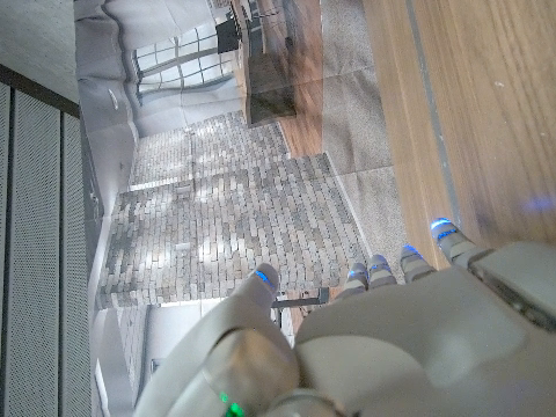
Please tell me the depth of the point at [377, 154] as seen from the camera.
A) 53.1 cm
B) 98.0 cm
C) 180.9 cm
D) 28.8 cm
A) 53.1 cm
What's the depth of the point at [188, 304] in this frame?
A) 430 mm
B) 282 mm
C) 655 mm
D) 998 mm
C) 655 mm
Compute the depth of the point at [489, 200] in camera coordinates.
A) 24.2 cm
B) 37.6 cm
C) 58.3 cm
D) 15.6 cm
D) 15.6 cm
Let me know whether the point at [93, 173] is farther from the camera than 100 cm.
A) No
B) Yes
A) No
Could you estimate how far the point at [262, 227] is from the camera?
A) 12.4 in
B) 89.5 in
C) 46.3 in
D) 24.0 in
D) 24.0 in
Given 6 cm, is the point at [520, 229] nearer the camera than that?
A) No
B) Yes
A) No
